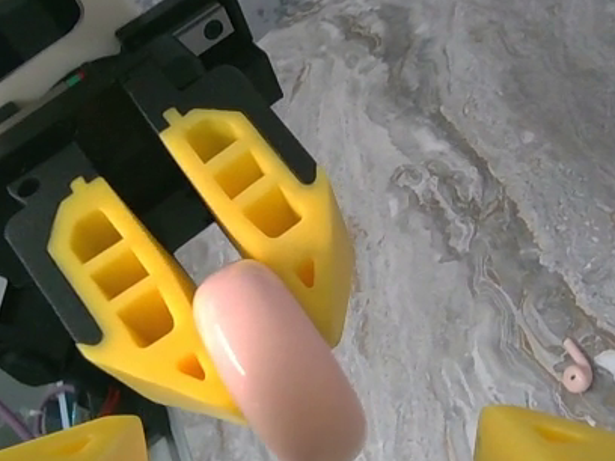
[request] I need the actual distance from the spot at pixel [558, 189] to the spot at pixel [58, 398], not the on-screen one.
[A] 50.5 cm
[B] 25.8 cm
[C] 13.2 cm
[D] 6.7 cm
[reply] [A] 50.5 cm
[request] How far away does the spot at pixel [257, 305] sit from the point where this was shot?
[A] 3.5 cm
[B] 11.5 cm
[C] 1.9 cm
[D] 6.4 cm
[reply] [B] 11.5 cm
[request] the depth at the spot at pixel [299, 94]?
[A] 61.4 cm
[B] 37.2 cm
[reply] [A] 61.4 cm
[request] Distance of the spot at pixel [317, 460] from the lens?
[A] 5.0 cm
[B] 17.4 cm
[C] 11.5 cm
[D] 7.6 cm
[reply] [C] 11.5 cm
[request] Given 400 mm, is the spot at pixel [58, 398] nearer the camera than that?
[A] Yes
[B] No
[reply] [B] No
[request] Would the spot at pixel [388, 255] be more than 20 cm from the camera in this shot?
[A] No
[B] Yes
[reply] [B] Yes
